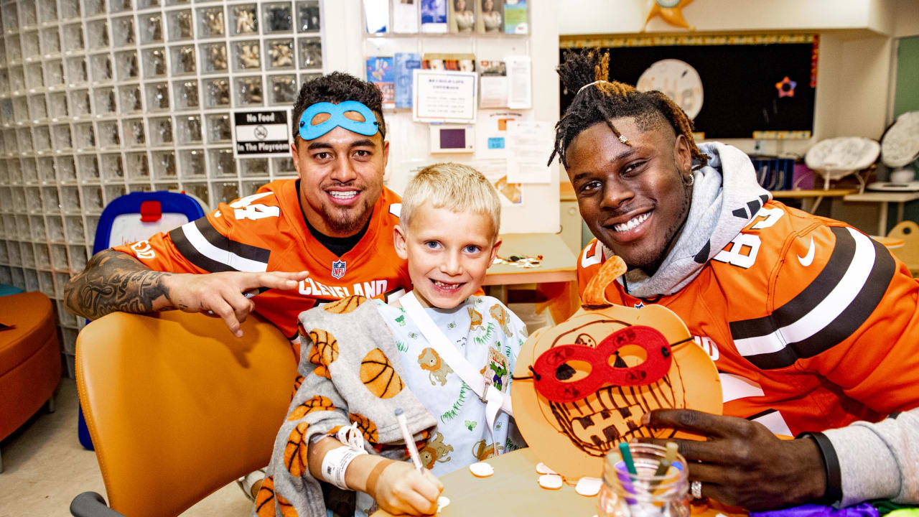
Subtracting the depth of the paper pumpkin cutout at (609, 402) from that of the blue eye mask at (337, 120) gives 53.3 centimeters.
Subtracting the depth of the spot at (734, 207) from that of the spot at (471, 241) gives 14.5 centimeters.
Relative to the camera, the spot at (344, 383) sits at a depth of 90.5 centimeters.
